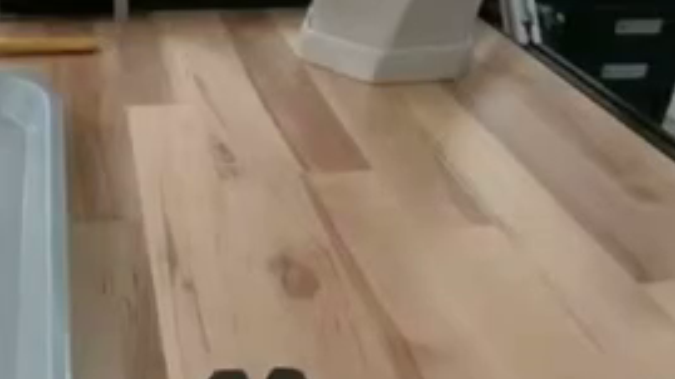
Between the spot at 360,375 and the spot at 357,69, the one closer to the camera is the spot at 360,375.
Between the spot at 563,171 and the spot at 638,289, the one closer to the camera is the spot at 638,289.
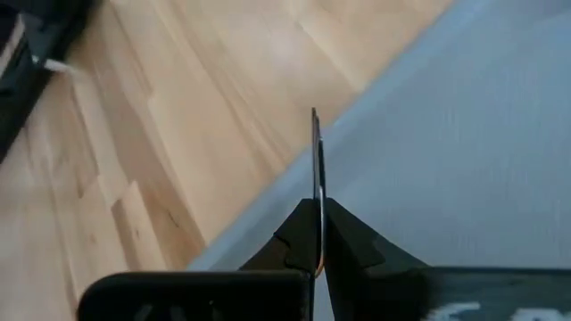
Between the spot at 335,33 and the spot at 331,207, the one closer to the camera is the spot at 331,207.
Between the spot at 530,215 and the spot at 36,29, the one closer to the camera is the spot at 530,215.
